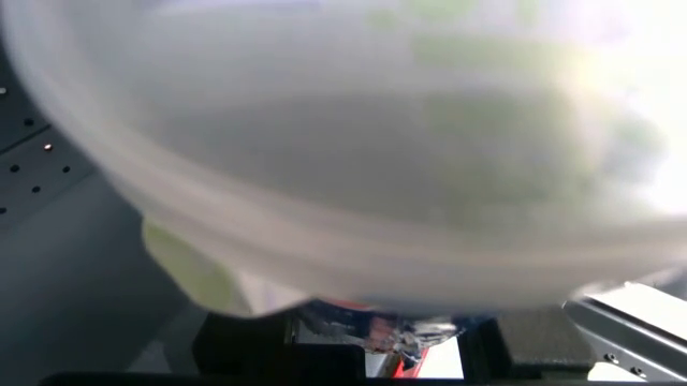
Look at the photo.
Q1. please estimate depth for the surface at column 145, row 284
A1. 23.7 cm

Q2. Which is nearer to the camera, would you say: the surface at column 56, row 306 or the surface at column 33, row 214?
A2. The surface at column 56, row 306

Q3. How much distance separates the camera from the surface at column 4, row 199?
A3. 24.3 cm

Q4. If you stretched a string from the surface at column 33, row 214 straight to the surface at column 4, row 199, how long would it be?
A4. 1.9 cm

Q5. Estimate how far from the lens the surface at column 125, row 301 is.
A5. 22.7 cm

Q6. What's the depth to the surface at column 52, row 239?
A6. 24.5 cm

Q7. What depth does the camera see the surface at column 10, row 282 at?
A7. 22.5 cm

